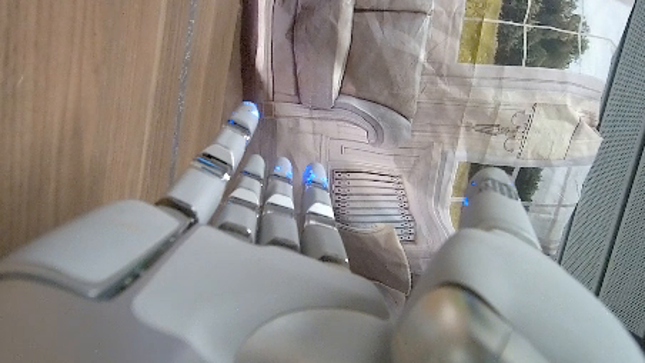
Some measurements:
how far is it the point at (x=550, y=182) to the point at (x=147, y=20)
(Unit: inches) Tell me briefly.
It comes to 31.4 inches.

i need the depth for the point at (x=424, y=129)
(Unit: inches) Tell me briefly.
Maybe 26.8 inches.

For the point at (x=552, y=115) and the point at (x=147, y=20), which is farther from the camera? Tell me briefly.
The point at (x=552, y=115) sits farther back.

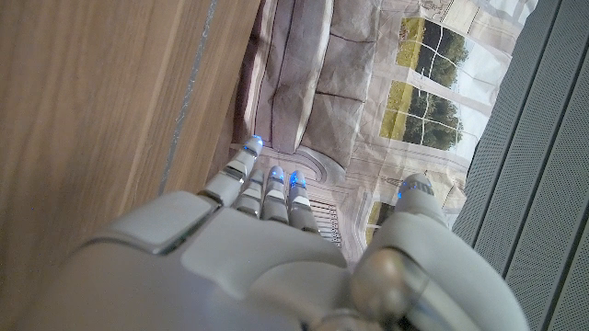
how far is it the point at (x=534, y=73) to the point at (x=73, y=132)
(Unit: inches) Tell me briefly.
It comes to 78.7 inches.

i need the depth for the point at (x=534, y=73)
(Unit: inches) Tell me briefly.
Maybe 48.7 inches.

For the point at (x=208, y=36) and the point at (x=103, y=136), which is farther from the camera? Tell me briefly.
The point at (x=208, y=36) sits farther back.

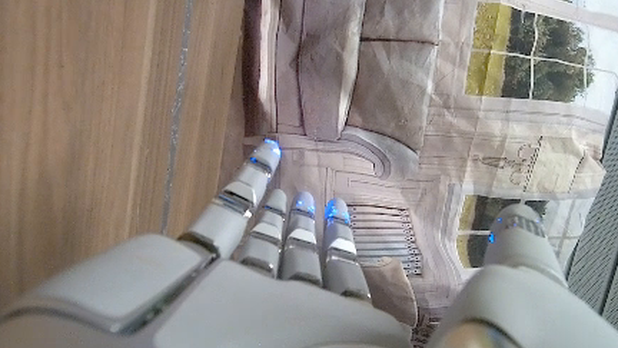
how far is it the point at (x=405, y=68) to the point at (x=402, y=12)
(Unit: inches) Tell me briefly.
It comes to 3.7 inches.

i need the depth for the point at (x=402, y=12)
(Unit: inches) Tell me briefly.
Maybe 24.2 inches.

For the point at (x=166, y=49) and the point at (x=479, y=92), which is farther from the camera? Tell me briefly.
The point at (x=479, y=92) sits farther back.

